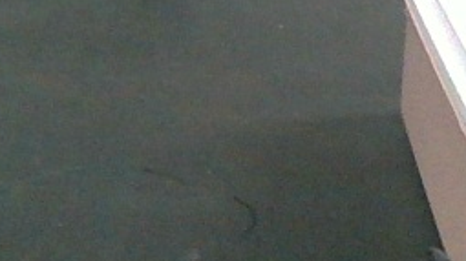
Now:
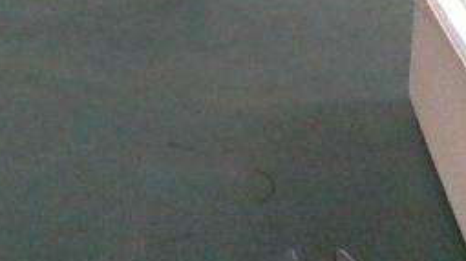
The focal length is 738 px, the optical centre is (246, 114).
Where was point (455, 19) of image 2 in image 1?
[446, 57]
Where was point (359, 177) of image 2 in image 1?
[345, 207]
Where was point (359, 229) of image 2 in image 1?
out of view
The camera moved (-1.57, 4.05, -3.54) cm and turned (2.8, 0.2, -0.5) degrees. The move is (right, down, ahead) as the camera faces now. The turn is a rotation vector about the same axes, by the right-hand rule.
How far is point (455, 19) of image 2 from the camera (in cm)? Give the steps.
In image 1: (446, 57)
Lens distortion: small
Corrected for the turn = (446, 57) rotated by (-2.8, -0.2, 0.5) degrees = (443, 95)
Parallax in y = 95 - 19 = 76 px
Pixels from centre = 95 - 114 = -19 px
Depth = (focal length * move down - pixels from centre * move ahead) / parallax = (738 * 4.05 - (-19) * (-3.54)) / 76 = (2988.9 - 67.26) / 76 = 2921.64 / 76 = 38.4 cm
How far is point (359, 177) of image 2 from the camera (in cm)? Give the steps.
In image 1: (345, 207)
Lens distortion: small
Corrected for the turn = (345, 207) rotated by (-2.8, -0.2, 0.5) degrees = (342, 245)
Parallax in y = 245 - 177 = 68 px
Pixels from centre = 245 - 114 = 131 px
Depth = (focal length * move down - pixels from centre * move ahead) / parallax = (738 * 4.05 - 131 * (-3.54)) / 68 = (2988.9 - (-463.74)) / 68 = 3452.64 / 68 = 50.8 cm
